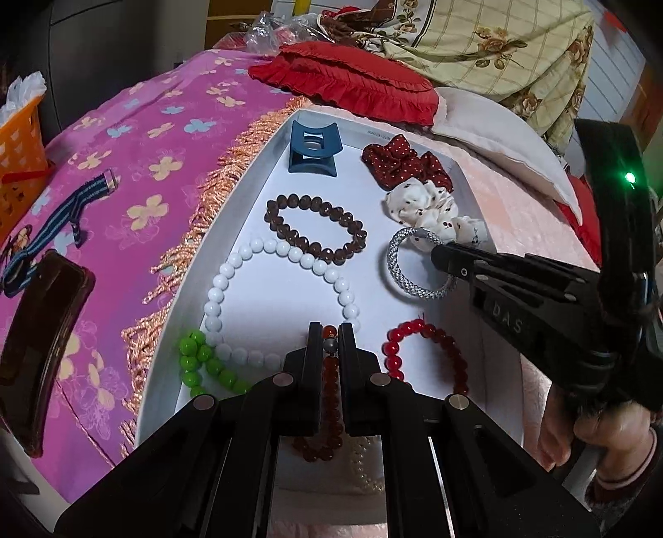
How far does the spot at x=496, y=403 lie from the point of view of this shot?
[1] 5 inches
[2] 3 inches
[1] 5 inches

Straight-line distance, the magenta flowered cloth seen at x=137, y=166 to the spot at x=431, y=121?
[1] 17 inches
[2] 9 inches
[1] 17 inches

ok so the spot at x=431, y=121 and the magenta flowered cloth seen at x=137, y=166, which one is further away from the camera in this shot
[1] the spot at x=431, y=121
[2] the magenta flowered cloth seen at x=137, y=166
[1] the spot at x=431, y=121

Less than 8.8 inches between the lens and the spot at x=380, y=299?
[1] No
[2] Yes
[2] Yes

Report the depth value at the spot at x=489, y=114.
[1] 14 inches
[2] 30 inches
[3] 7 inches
[1] 14 inches

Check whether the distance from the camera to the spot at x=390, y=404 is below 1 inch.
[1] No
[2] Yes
[1] No

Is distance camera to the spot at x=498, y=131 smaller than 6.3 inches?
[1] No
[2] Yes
[1] No

